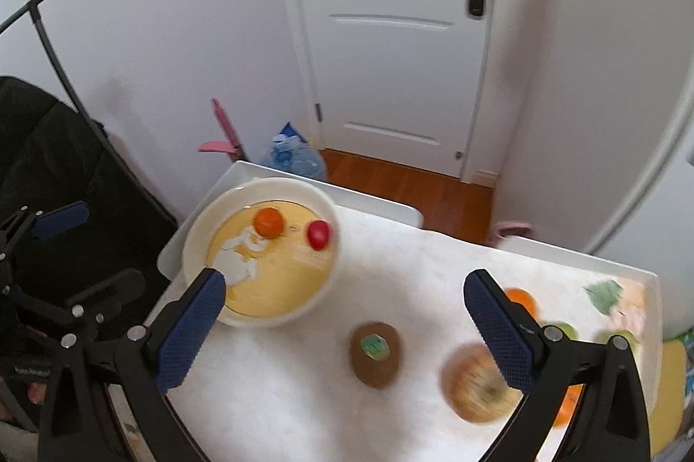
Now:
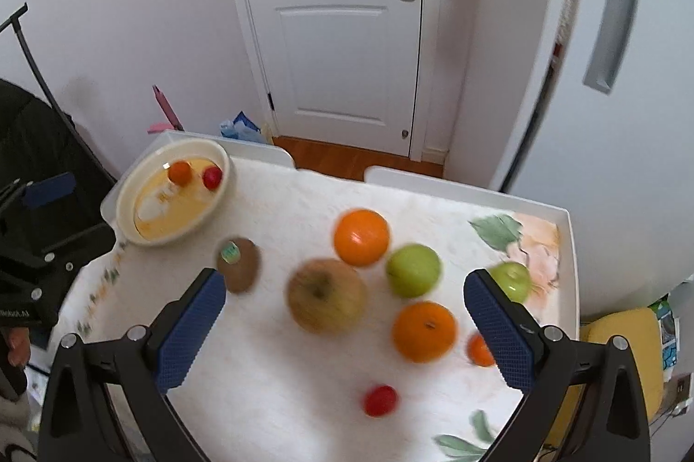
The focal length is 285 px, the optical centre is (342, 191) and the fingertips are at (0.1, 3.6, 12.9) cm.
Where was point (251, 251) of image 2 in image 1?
[393, 339]
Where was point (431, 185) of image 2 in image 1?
[555, 253]
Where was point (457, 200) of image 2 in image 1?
[575, 268]
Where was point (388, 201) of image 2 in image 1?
[520, 270]
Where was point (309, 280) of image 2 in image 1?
[485, 379]
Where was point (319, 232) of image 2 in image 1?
[463, 310]
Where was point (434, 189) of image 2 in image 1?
[558, 257]
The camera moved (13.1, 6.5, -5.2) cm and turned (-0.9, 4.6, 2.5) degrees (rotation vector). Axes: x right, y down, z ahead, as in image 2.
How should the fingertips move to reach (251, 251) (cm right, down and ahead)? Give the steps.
Same point in image 1: (393, 339)
Lens distortion: too large to triangulate
Depth by eye ~ 27.6 cm
Right of the camera ~ -9.3 cm
Down from the camera ~ 6.1 cm
Offset = (right, down, depth) - fingertips = (-9.3, 6.1, 27.6) - (0.1, 3.6, 12.9) = (-9.4, 2.5, 14.7) cm
Is that point where the fingertips would close? no
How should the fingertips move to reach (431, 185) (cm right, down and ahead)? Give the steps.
Same point in image 1: (555, 253)
Lens distortion: too large to triangulate
Depth by eye ~ 32.4 cm
Right of the camera ~ 10.5 cm
Down from the camera ~ -0.7 cm
Offset = (right, down, depth) - fingertips = (10.5, -0.7, 32.4) - (0.1, 3.6, 12.9) = (10.4, -4.3, 19.5) cm
Is that point where the fingertips would close? no
